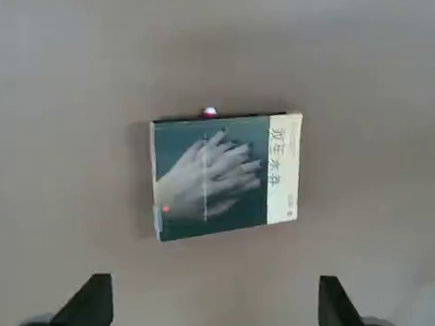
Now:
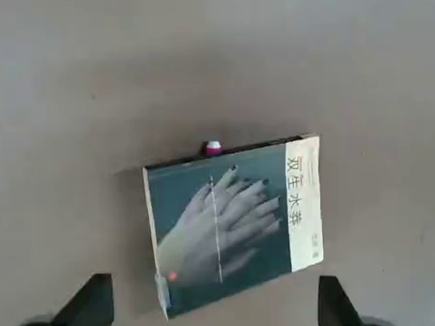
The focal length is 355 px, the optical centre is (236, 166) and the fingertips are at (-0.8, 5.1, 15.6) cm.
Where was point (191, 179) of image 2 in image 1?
[188, 135]
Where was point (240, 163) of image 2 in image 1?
[230, 127]
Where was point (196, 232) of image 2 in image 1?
[187, 177]
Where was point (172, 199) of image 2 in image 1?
[170, 149]
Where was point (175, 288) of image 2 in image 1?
[166, 219]
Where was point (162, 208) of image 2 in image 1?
[162, 155]
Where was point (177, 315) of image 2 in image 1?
[167, 240]
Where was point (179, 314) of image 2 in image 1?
[169, 240]
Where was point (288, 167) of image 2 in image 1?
[271, 136]
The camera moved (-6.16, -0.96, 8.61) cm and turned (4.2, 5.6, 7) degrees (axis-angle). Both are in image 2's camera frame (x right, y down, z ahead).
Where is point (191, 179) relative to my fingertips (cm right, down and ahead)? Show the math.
Same point in image 1: (188, 135)
Lens distortion: small
Without the rotation = (188, 135) rotated by (-4.2, -5.6, -7) degrees = (150, 169)
Disparity in x = 150 − 191 = -41 px
Pixels from centre = 150 − 236 = -86 px
Depth = (focal length × move right − pixels from centre × move ahead) ÷ disparity = (355 × (-6.16) − (-86) × 8.61) ÷ (-41) = (-2186.8 − (-740.46)) ÷ (-41) = -1446.34 ÷ (-41) = 35.3 cm
Right of the camera = (x − centre x) × depth ÷ focal length = (191 − 236) × 35.3 ÷ 355 = -4.5 cm
Down from the camera = (y − centre y) × depth ÷ focal length = (179 − 166) × 35.3 ÷ 355 = 1.3 cm
Offset = (right, down, depth) − fingertips = (-4.5, 1.3, 35.3) − (-0.8, 5.1, 15.6) = (-3.7, -3.8, 19.7) cm
If I closed now, would that point be between the fingertips? no
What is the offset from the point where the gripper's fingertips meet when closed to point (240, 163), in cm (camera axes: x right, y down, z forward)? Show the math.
Same point in image 1: (230, 127)
Lens distortion: small
Without the rotation = (230, 127) rotated by (-4.2, -5.6, -7) degrees = (192, 156)
Disparity in x = 192 − 240 = -48 px
Pixels from centre = 192 − 236 = -44 px
Depth = (focal length × move right − pixels from centre × move ahead) ÷ disparity = (355 × (-6.16) − (-44) × 8.61) ÷ (-48) = (-2186.8 − (-378.84)) ÷ (-48) = -1807.96 ÷ (-48) = 37.7 cm
Right of the camera = (x − centre x) × depth ÷ focal length = (240 − 236) × 37.7 ÷ 355 = 0.4 cm
Down from the camera = (y − centre y) × depth ÷ focal length = (163 − 166) × 37.7 ÷ 355 = -0.3 cm
Offset = (right, down, depth) − fingertips = (0.4, -0.3, 37.7) − (-0.8, 5.1, 15.6) = (1.2, -5.4, 22.1) cm
If I closed now, would that point be between the fingertips? no
